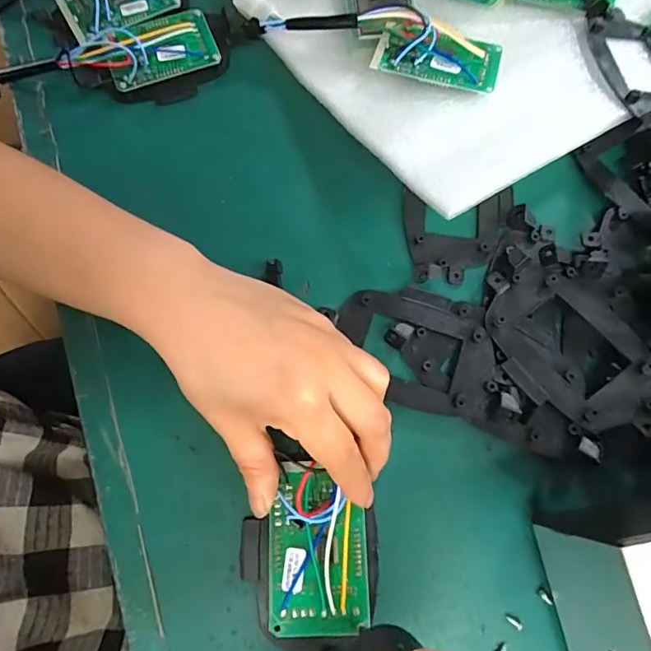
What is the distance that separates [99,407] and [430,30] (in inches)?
12.49

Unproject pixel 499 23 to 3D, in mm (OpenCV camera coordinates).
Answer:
(128, -222, 347)

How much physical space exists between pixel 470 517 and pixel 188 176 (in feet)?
0.918

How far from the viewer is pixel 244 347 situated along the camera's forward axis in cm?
21.4

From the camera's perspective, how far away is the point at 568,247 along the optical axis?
0.309 metres

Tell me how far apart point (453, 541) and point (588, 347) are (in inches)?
5.52

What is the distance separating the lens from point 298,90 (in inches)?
12.70

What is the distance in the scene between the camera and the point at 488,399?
0.275 meters

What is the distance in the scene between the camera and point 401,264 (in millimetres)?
304

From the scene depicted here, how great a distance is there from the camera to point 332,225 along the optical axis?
1.015 feet

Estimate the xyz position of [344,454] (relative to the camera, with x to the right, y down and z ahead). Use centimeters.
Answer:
(0.9, 6.1, 22.7)

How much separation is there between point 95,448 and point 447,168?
0.258 meters

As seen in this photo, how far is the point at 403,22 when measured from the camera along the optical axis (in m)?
0.322

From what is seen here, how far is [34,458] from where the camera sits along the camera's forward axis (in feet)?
1.118

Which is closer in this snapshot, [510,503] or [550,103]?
[510,503]

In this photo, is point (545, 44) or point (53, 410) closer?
point (545, 44)

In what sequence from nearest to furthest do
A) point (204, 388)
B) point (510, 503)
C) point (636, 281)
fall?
point (204, 388)
point (510, 503)
point (636, 281)

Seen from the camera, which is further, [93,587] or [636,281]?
[93,587]

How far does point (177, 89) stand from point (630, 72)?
31.0 centimetres

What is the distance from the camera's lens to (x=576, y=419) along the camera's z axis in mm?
267

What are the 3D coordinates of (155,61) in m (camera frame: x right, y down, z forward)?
(-0.120, -0.186, 0.324)

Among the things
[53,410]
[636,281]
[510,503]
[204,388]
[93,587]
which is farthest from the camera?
[53,410]

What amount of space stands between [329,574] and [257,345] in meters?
0.127
